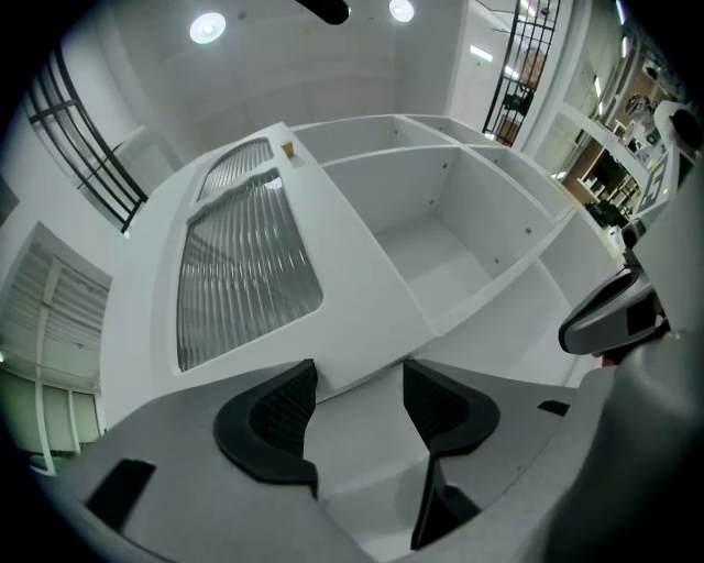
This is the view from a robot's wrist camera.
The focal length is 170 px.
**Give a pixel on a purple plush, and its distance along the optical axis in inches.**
I can't answer that: there isn't a purple plush in the photo.

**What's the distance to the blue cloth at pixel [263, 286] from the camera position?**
This image doesn't seem to have a blue cloth in it.

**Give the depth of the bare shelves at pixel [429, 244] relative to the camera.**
About 18.4 in.

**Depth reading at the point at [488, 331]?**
About 13.6 in.

